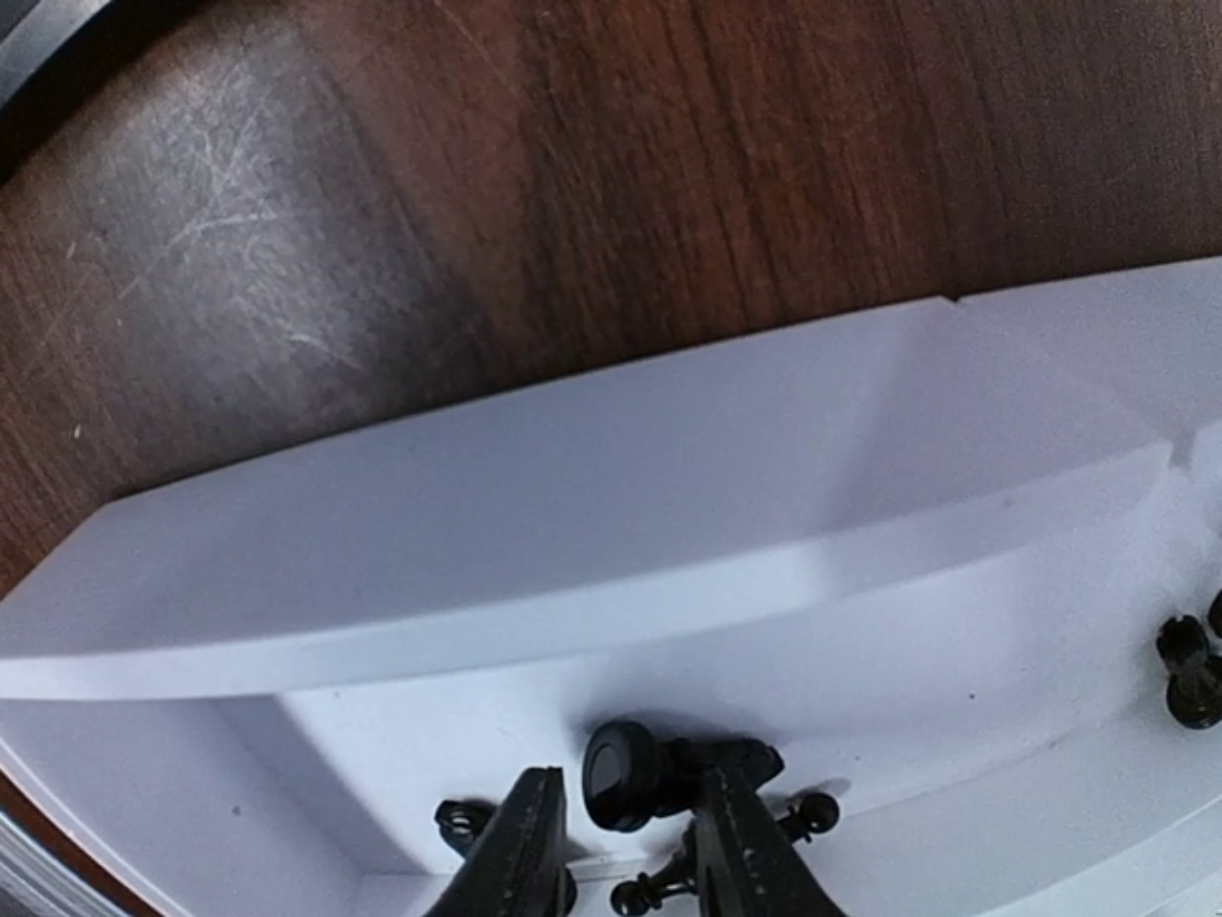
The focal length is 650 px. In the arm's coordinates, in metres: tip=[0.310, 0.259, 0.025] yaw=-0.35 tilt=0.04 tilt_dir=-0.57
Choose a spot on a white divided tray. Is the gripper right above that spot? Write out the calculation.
White divided tray: at (892, 543)
Going straight down, the gripper lands at: (631, 800)
Gap right in the picture: about 0.016 m
Gap up in the picture: about 0.067 m
Picture right, in the arm's axes = (cos(yaw), sin(yaw)) = (cos(-0.35), sin(-0.35)) = (0.939, -0.343)
Picture up, in the arm's axes = (-sin(yaw), cos(yaw)) = (0.343, 0.939)
Move = gap right * picture right + gap up * picture up = 0.016 * (0.939, -0.343) + 0.067 * (0.343, 0.939) = (0.038, 0.057) m
New position = tip + move = (0.310, 0.259) + (0.038, 0.057) = (0.348, 0.316) m
Distance to move = sqrt(0.038^2 + 0.057^2) = 0.069 m
Lined up (within 0.02 m)? 0.069 >= 0.02, so no
